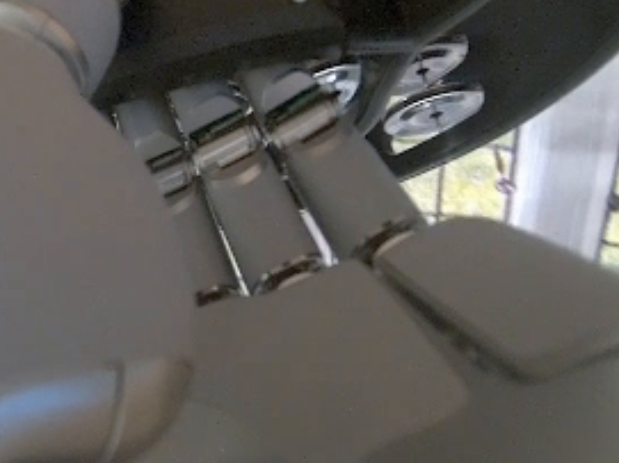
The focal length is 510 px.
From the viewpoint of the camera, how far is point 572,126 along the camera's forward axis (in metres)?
0.494

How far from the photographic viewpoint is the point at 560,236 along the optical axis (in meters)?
0.535

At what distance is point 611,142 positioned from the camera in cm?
49.1

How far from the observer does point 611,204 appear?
510 mm
